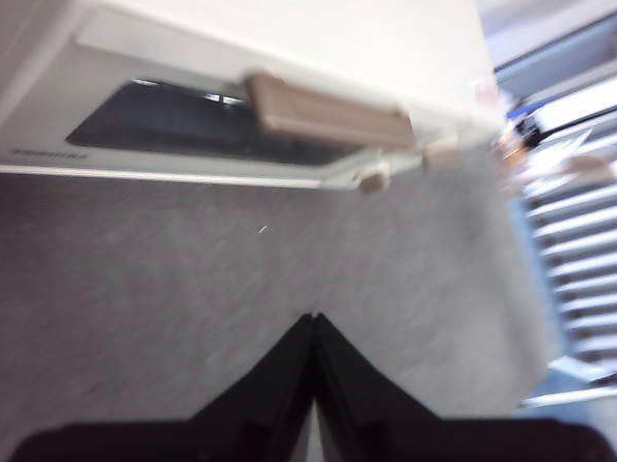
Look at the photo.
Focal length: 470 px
* **distance camera to the point at (208, 45):** 19 cm.
* **distance from camera to the handle near (328, 114):** 25 cm.
* **depth reading for the point at (254, 259):** 44 cm.
* **Euclidean distance the point at (396, 394) to the handle near (328, 114):** 19 cm.
* **the point at (45, 94) camera range:** 21 cm.
* **the point at (398, 205) ↔ the point at (31, 221) distance:** 45 cm.
* **point-to-point distance the point at (208, 45)–the point at (45, 94):** 8 cm.
* **line length the point at (433, 121) to the point at (254, 259):** 20 cm.
